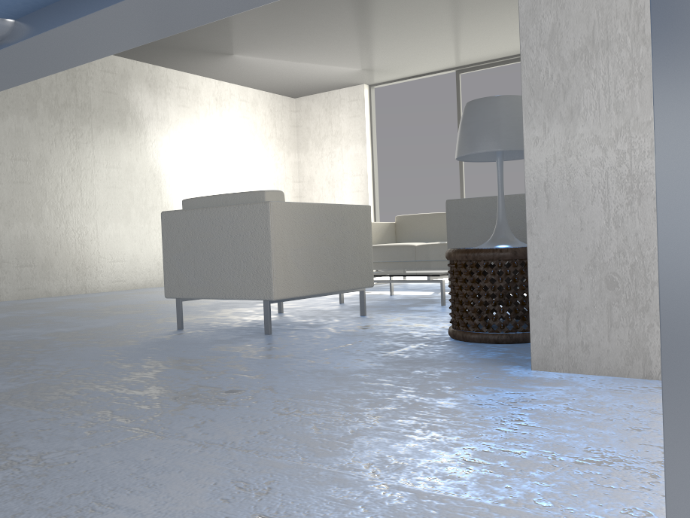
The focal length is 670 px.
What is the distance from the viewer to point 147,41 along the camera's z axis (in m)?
1.05

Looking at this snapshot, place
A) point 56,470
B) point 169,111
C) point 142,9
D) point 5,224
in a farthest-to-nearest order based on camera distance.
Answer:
point 169,111 → point 5,224 → point 56,470 → point 142,9

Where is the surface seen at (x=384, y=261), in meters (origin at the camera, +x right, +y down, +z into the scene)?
(0.35, 0.02, 5.91)

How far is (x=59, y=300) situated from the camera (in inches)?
236

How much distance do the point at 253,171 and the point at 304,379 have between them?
710 centimetres

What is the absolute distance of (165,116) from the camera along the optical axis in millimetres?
7648

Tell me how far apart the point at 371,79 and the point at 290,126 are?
1.46 meters

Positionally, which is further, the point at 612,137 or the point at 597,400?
the point at 612,137

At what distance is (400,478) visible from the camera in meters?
1.10

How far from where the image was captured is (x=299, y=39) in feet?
22.4

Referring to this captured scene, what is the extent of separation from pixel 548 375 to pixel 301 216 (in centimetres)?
155

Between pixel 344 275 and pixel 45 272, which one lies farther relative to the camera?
pixel 45 272

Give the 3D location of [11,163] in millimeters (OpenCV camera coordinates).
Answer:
(-3086, -881, 6203)

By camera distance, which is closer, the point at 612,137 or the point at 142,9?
the point at 142,9

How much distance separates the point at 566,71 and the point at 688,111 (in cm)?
143

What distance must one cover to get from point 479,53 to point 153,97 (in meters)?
3.73

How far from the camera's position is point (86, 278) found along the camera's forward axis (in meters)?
6.80

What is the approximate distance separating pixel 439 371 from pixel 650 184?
0.78 metres

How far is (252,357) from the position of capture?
7.83ft

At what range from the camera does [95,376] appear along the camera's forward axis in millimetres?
2146

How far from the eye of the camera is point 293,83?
341 inches

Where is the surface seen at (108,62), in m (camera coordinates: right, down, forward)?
(-2.49, -2.08, 7.06)

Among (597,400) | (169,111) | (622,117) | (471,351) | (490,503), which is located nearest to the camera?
(490,503)
